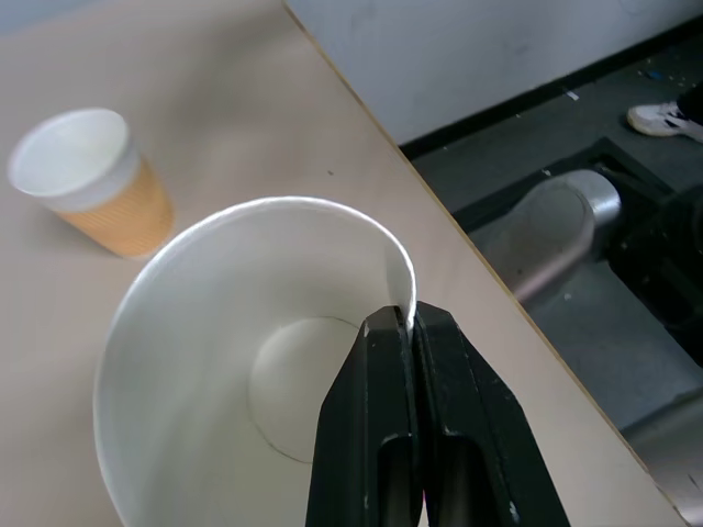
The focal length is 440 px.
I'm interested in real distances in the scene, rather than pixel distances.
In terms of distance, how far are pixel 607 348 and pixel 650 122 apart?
0.613m

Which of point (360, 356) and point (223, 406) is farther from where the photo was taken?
point (223, 406)

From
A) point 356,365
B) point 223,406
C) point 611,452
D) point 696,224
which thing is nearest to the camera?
point 356,365

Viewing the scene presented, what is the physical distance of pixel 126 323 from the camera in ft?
0.309

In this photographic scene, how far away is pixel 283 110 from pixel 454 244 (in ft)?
0.582

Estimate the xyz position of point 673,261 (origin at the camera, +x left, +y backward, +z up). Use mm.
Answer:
(-259, -342, 3)

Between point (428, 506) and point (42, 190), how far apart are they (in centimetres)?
27.6

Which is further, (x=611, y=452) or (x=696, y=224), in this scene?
(x=696, y=224)

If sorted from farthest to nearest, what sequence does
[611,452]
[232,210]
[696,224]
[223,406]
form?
[696,224]
[611,452]
[223,406]
[232,210]

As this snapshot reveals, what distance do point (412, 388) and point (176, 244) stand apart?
6.2cm

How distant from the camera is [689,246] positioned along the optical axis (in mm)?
329

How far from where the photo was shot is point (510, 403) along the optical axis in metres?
0.066

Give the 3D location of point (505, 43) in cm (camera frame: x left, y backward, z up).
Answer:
(-34.7, -96.3, 50.1)

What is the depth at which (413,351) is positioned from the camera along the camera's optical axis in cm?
7.9

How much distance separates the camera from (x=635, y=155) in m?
1.076

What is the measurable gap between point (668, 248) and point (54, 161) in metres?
0.447

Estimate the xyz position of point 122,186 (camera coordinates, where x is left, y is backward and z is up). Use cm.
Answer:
(13.7, -25.6, 4.7)

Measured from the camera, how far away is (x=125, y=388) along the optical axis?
93 mm

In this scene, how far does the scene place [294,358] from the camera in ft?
0.490

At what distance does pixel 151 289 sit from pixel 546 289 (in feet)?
1.320

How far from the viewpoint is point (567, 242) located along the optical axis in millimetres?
398

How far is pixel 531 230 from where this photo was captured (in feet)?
1.394

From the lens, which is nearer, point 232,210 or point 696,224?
point 232,210
